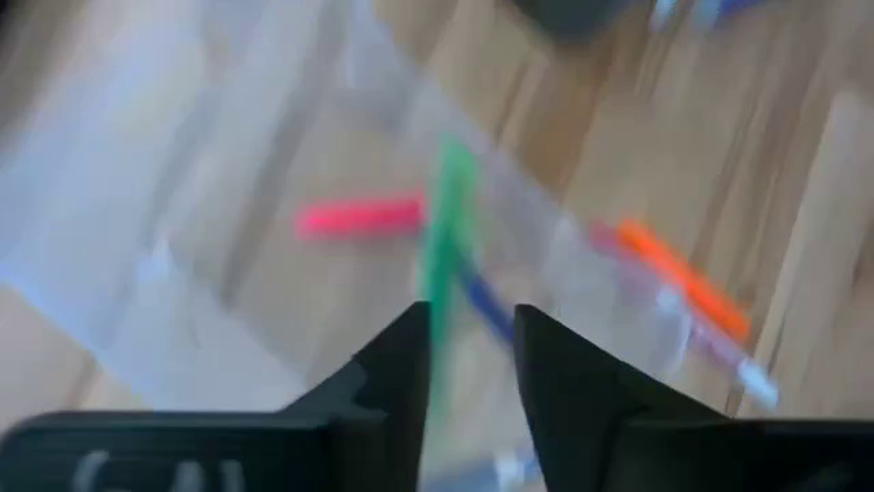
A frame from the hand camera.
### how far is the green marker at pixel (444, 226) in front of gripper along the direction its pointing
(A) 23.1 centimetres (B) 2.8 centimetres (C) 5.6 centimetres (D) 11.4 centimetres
D

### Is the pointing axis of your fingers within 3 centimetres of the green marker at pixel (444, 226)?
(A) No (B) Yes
B

